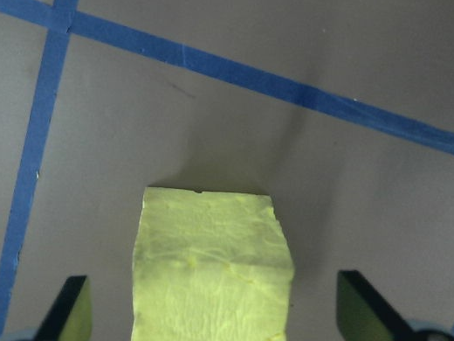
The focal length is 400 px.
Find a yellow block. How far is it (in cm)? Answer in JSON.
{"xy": [214, 270], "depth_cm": 14.4}
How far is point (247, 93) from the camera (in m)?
0.18
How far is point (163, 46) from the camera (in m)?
0.18
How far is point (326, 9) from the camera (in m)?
0.17
